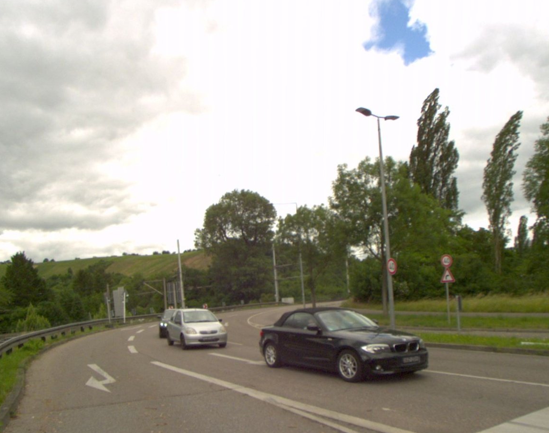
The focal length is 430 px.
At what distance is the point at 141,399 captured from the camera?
288 inches

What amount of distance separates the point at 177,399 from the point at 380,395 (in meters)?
3.57

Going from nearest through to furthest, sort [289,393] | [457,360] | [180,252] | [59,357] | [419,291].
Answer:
[289,393], [457,360], [59,357], [419,291], [180,252]

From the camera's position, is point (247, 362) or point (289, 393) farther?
point (247, 362)

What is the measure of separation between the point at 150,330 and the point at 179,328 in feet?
44.9

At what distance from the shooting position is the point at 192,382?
351 inches

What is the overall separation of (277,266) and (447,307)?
49.7 metres

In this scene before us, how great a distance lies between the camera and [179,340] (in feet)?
50.8

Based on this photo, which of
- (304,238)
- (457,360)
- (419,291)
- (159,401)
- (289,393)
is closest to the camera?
(159,401)

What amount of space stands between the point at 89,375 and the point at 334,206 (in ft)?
63.2

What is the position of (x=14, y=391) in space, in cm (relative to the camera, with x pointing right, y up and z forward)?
(-506, -334, 763)

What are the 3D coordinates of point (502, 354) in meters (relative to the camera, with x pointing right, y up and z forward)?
(5.93, -3.58, 11.22)

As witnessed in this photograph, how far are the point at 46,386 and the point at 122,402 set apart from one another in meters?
3.14

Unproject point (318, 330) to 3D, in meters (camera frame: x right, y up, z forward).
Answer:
(1.04, -2.68, 10.03)

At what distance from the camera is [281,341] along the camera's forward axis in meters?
9.66

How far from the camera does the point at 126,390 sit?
8161 mm

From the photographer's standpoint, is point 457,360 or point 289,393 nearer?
point 289,393

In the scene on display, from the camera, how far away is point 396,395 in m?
7.16

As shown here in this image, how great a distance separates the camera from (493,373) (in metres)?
8.99

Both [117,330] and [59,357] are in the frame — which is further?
[117,330]

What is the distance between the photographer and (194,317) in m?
17.7

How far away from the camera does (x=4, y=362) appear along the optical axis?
11.9 meters

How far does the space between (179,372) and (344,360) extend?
472cm
